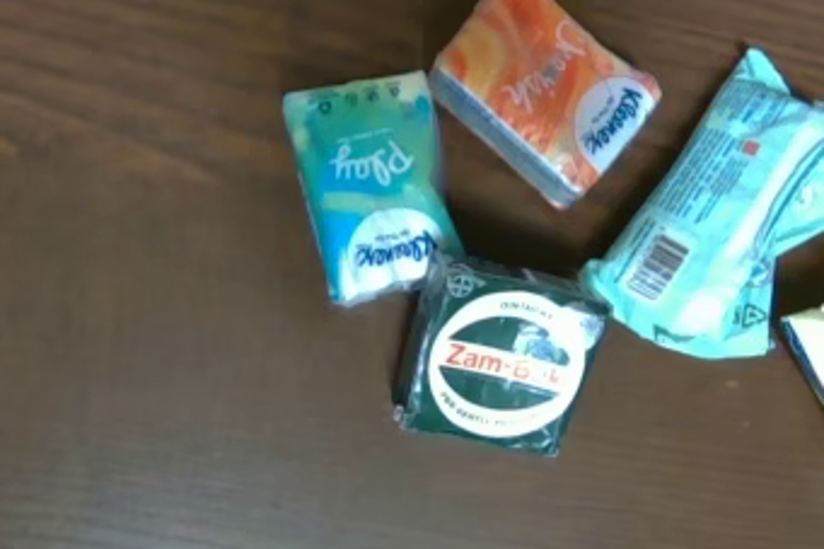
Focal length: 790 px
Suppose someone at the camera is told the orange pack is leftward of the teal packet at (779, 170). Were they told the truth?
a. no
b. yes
b
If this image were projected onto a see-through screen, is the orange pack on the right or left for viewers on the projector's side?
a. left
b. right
b
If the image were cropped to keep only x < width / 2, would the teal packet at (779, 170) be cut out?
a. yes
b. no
a
